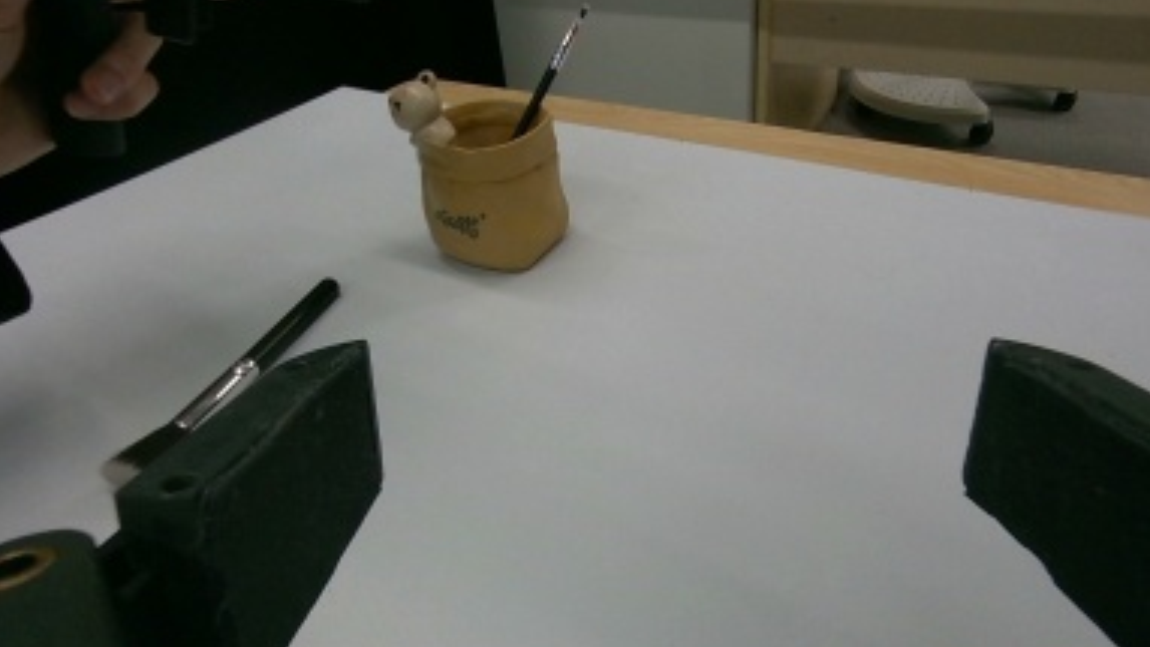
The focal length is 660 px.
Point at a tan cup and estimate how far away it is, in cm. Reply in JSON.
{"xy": [495, 212], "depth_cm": 35.3}
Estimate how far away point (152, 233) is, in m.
0.463
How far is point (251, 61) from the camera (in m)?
1.118
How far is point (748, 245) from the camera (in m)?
0.377
